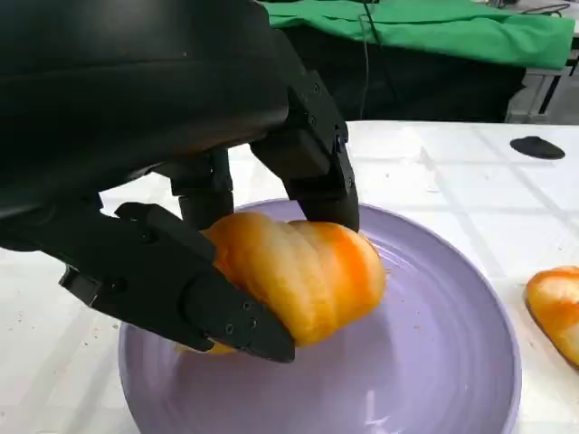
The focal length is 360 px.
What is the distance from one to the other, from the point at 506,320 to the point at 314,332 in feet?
0.385

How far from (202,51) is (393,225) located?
206 mm

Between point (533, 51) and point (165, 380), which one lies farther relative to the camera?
point (533, 51)

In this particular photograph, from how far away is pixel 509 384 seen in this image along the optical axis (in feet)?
0.510

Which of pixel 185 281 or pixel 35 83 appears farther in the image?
pixel 185 281

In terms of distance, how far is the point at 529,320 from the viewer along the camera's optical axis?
0.216 metres

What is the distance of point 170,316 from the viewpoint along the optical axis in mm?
88

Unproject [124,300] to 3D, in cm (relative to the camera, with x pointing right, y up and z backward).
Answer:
(-3.8, -1.9, -8.0)

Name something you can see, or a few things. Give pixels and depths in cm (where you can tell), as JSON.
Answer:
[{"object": "bread", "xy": [304, 271]}, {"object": "plate", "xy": [452, 362], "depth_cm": 18.2}]

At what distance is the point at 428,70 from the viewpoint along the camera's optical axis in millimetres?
622

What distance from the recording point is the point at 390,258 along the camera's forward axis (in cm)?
24.5

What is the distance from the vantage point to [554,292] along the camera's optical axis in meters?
0.203

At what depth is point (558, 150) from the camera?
42.4 centimetres

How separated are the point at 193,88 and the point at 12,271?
0.822 feet

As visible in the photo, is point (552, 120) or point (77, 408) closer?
point (77, 408)

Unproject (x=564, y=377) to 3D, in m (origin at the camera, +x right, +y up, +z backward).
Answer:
(0.142, -0.084, -0.185)

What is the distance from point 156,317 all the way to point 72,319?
16.2 centimetres

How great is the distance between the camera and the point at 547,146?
431 mm
